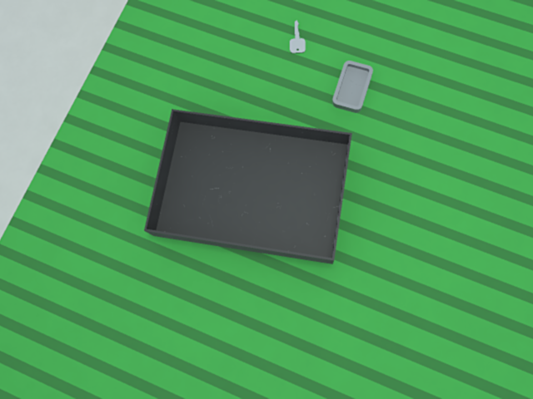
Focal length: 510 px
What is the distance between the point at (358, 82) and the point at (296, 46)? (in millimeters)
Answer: 120 mm
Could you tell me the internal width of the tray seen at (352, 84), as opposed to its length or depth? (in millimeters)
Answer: 36 mm
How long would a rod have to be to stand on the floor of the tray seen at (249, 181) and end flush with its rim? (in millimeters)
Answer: 43 mm
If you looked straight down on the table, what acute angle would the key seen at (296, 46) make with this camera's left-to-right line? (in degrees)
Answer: 89°
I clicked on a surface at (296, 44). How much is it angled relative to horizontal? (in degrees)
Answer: 1°
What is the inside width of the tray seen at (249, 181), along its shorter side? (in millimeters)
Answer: 183 mm
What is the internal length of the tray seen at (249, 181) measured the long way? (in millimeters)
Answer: 266 mm
